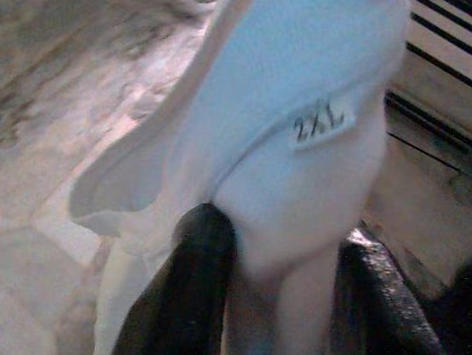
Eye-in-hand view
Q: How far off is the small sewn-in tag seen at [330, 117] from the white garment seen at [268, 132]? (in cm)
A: 1.4 centimetres.
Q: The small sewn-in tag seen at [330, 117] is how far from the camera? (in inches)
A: 2.7 inches.
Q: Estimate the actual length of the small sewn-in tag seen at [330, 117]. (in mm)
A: 13 millimetres.
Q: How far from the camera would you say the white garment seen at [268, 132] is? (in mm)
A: 76 millimetres.
